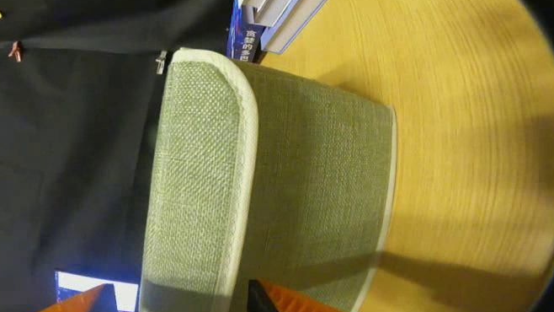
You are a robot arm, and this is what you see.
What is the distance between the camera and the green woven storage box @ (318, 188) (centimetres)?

The green woven storage box @ (318, 188) sits about 18.5 centimetres away.

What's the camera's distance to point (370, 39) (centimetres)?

About 24.7 centimetres from the camera.

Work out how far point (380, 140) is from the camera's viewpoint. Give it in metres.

Its depth is about 0.214 metres.

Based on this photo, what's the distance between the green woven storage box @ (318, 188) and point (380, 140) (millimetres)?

Roughly 74 millimetres.

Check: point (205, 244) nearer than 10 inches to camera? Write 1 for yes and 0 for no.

1

